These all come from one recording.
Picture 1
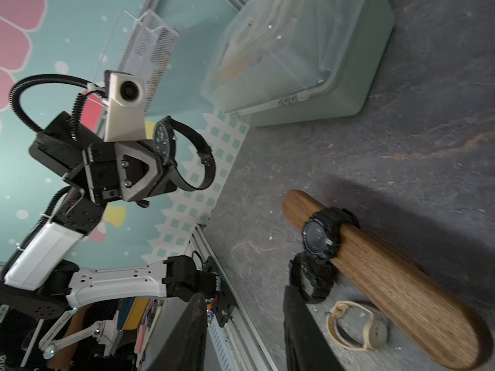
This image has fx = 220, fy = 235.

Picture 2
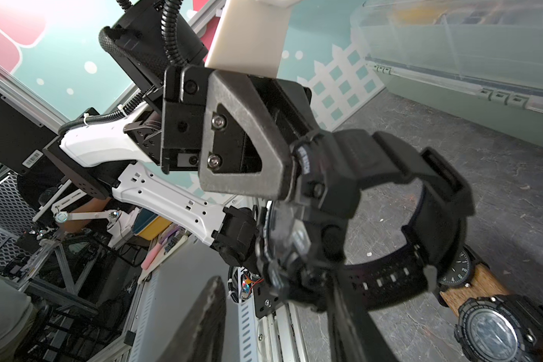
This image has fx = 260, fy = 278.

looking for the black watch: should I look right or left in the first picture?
left

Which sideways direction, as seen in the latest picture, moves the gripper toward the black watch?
right

